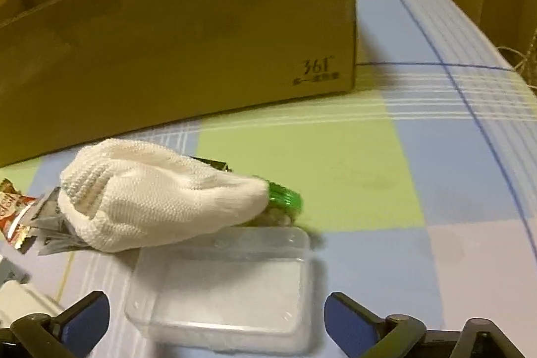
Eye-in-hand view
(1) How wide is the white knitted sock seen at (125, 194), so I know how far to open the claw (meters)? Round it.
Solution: Roughly 0.05 m.
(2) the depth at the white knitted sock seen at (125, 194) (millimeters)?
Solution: Looks like 155 mm.
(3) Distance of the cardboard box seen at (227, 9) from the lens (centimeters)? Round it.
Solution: The camera is 22 cm from the cardboard box seen at (227, 9).
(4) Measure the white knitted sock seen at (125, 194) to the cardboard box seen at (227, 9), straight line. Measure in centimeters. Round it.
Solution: Around 14 cm, point to point.
